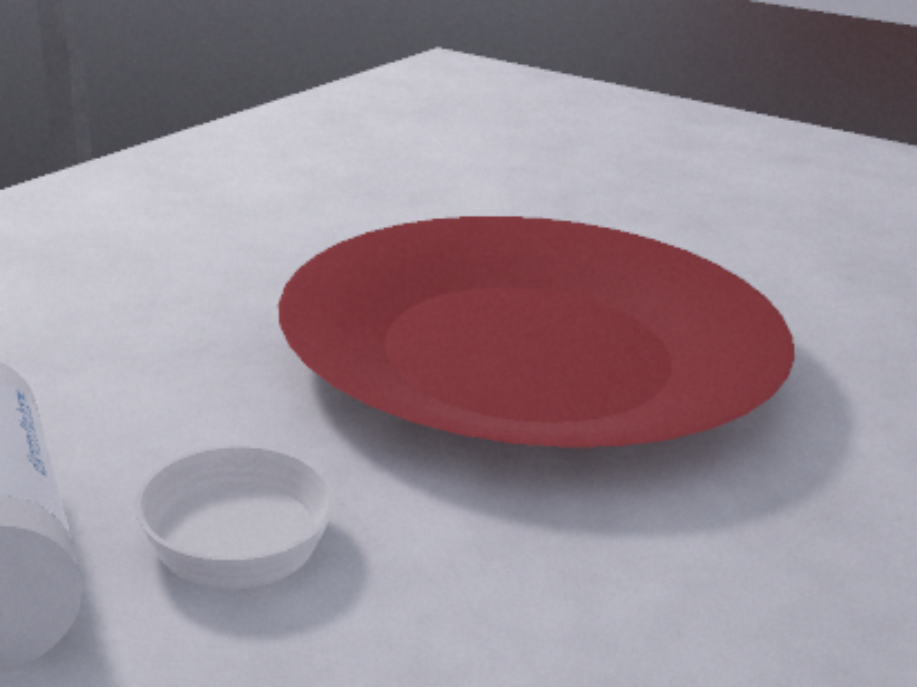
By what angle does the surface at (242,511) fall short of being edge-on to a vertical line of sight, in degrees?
Approx. 90 degrees.
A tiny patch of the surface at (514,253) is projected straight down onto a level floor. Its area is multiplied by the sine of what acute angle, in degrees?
Approx. 66 degrees.
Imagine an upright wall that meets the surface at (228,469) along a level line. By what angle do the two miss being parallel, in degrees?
Approx. 21 degrees.
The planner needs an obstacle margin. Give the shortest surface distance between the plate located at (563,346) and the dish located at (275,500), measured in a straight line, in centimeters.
Approx. 3.5 centimetres.
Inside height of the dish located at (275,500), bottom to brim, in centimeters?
Approx. 1.3 centimetres.
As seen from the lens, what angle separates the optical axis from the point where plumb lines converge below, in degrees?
Approx. 62 degrees.
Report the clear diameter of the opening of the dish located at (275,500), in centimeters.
Approx. 6.0 centimetres.
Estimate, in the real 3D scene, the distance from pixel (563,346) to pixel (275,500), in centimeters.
Approx. 16.4 centimetres.
